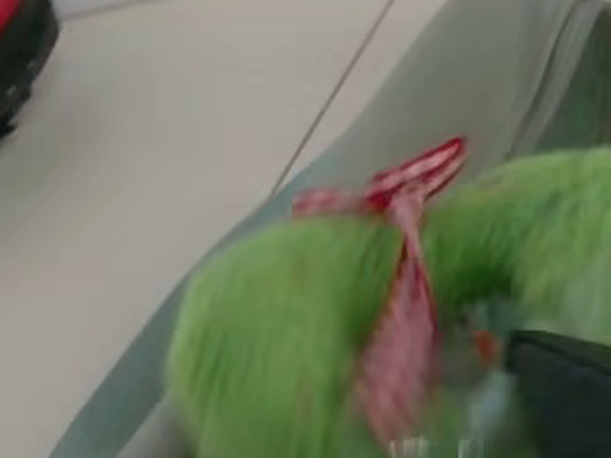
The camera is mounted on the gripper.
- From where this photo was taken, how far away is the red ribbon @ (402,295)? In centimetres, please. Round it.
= 13
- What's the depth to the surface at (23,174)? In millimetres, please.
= 432
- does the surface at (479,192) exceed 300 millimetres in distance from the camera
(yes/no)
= no
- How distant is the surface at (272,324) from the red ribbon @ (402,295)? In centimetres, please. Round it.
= 2
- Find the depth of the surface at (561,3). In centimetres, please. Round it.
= 24
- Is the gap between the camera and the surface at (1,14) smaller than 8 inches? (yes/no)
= no
